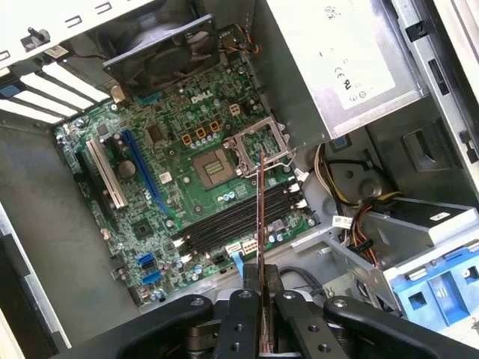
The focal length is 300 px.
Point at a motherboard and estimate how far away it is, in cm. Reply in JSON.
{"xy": [163, 164], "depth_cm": 35.7}
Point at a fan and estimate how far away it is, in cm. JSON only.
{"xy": [157, 46], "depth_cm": 22.4}
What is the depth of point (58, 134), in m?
0.35
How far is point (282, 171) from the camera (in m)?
0.36
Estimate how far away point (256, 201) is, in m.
0.35
